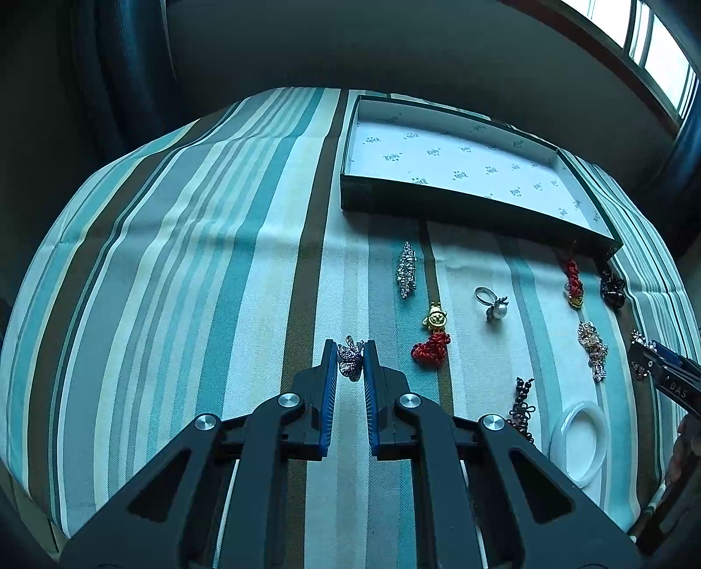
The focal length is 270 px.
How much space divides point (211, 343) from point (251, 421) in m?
0.10

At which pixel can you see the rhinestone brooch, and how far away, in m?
(351, 356), 0.125 m

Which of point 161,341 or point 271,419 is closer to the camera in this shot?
point 271,419

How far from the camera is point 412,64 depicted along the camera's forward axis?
500 mm

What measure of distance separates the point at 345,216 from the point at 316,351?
0.11m

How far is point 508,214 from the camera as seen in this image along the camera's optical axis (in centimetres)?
19.5

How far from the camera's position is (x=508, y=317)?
172mm

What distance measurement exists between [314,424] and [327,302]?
0.354 ft

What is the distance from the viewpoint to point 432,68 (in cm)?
49.9

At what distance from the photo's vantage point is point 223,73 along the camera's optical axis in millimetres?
548

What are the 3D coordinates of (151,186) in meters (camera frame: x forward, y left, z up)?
(0.234, 0.230, 0.114)

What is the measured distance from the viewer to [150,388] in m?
0.13

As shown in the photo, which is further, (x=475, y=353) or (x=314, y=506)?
(x=475, y=353)

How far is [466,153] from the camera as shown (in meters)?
0.29

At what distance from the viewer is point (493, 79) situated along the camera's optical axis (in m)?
0.48

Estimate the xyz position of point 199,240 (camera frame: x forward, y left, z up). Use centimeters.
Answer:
(19.2, 12.2, 3.6)

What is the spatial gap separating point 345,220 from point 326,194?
3.8 centimetres

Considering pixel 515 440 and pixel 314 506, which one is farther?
pixel 314 506
